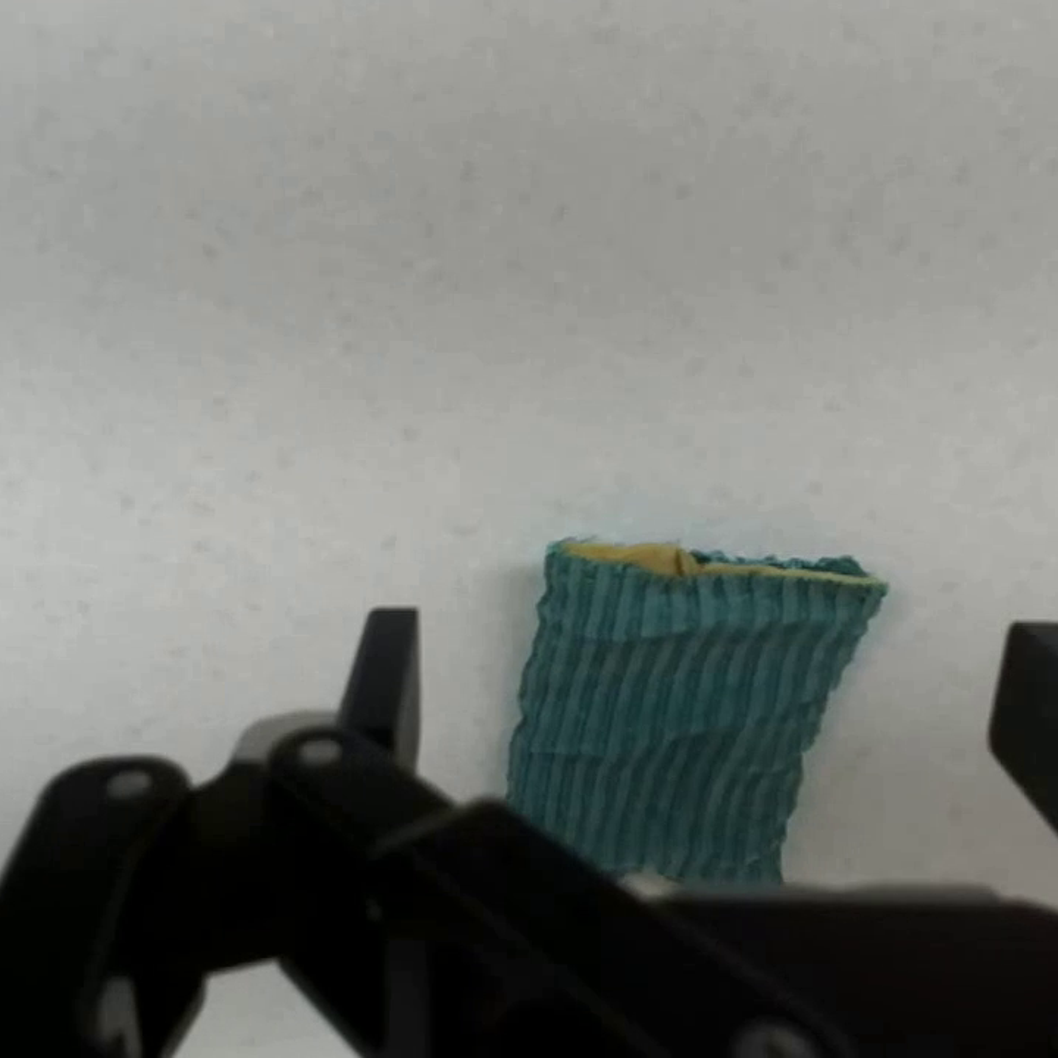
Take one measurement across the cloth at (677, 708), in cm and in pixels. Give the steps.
Physical span ≈ 7.8 cm
Edges: (519, 686), (819, 728)
Span in pixels = √((819 - 519)² + (728 - 686)²) = 303 px
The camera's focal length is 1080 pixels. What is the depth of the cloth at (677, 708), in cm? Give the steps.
Distance from the camera = focal length × physical span / span in pixels = 1080 × 7.8 / 303 = 27.8 cm
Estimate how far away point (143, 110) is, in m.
0.25
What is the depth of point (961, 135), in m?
0.25
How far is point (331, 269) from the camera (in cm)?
25.9
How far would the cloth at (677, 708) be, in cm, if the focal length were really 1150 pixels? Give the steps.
Distance from the camera = focal length × physical span / span in pixels = 1150 × 7.8 / 303 = 29.6 cm
